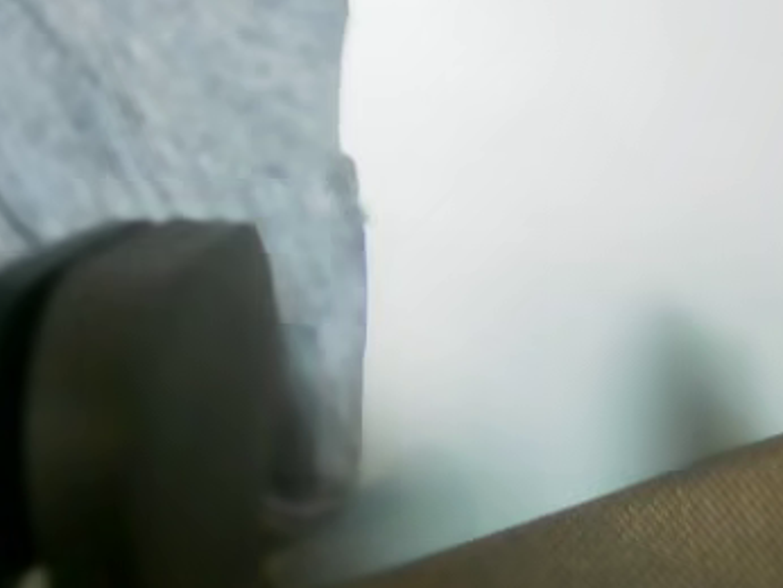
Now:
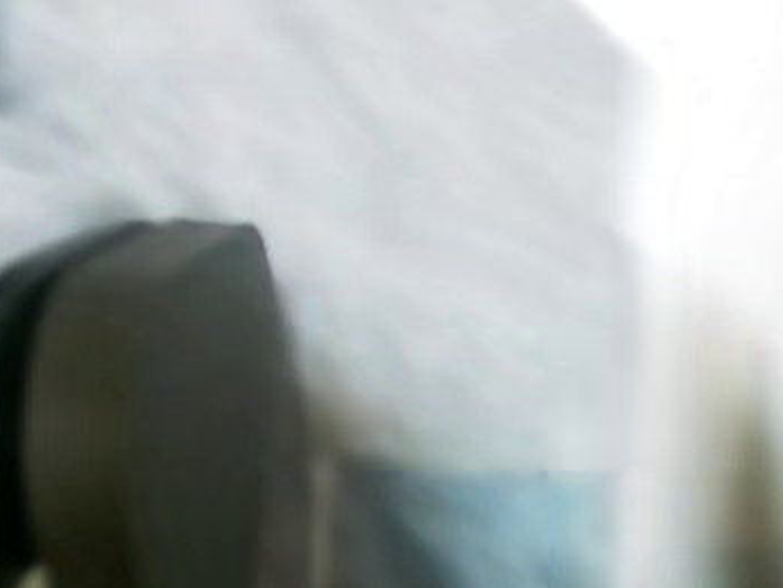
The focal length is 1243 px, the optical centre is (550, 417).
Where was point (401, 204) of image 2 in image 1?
[108, 122]
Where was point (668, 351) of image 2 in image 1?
[395, 255]
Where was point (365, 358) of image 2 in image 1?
hidden
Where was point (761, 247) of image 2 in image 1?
[477, 150]
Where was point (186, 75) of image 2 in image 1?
out of view
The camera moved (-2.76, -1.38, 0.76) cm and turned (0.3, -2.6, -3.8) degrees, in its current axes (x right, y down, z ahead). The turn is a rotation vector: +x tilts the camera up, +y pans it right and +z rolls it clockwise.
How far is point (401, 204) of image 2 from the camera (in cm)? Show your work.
In image 1: (108, 122)
Lens distortion: small
Corrected for the turn = (108, 122) rotated by (-0.3, 2.6, 3.8) degrees = (191, 107)
Parallax in x = 191 - 401 = -210 px
Pixels from centre = 191 - 550 = -359 px
Depth = (focal length * move right - pixels from centre * move ahead) / parallax = (1243 * (-2.76) - (-359) * 0.76) / (-210) = (-3430.68 - (-272.84)) / (-210) = -3157.84 / (-210) = 15.0 cm
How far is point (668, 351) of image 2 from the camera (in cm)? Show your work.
In image 1: (395, 255)
Lens distortion: small
Corrected for the turn = (395, 255) rotated by (-0.3, 2.6, 3.8) degrees = (463, 254)
Parallax in x = 463 - 668 = -205 px
Pixels from centre = 463 - 550 = -87 px
Depth = (focal length * move right - pixels from centre * move ahead) / parallax = (1243 * (-2.76) - (-87) * 0.76) / (-205) = (-3430.68 - (-66.12)) / (-205) = -3364.56 / (-205) = 16.4 cm
